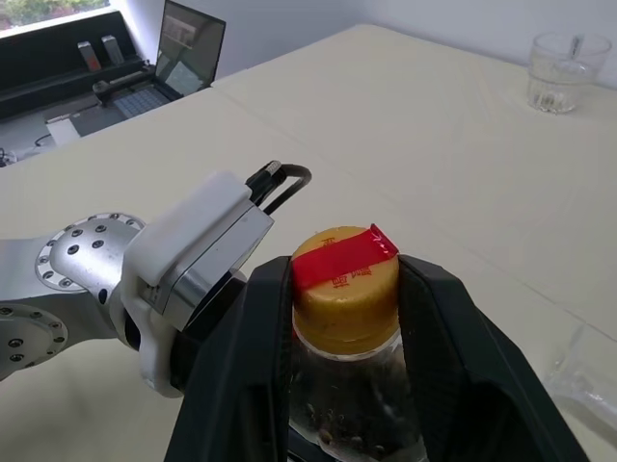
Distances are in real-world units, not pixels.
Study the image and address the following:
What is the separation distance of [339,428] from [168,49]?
1.055m

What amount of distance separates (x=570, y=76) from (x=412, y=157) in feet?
0.732

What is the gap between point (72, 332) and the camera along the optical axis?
19.7cm

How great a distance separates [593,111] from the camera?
0.509 meters

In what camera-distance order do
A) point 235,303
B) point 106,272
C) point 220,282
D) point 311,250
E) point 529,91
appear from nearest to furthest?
1. point 235,303
2. point 311,250
3. point 220,282
4. point 106,272
5. point 529,91

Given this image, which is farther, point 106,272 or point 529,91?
point 529,91

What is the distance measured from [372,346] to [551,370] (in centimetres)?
25.2

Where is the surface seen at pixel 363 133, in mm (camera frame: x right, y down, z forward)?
(83, -134, 524)

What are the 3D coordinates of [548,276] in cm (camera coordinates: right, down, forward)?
(21.5, 4.1, 33.1)

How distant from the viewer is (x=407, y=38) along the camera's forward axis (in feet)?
2.465

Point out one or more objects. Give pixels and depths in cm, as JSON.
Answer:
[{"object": "bottle", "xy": [341, 386], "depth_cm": 10.0}, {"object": "yellow cap", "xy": [345, 290], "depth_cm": 8.7}]

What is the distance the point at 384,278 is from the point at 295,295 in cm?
2.1

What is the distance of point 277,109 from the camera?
60.2cm

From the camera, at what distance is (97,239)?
7.56 inches

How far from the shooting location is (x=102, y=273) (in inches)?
6.97

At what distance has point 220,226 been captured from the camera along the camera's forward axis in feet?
0.413

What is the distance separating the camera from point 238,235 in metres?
0.127

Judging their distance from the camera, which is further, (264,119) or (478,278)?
(264,119)
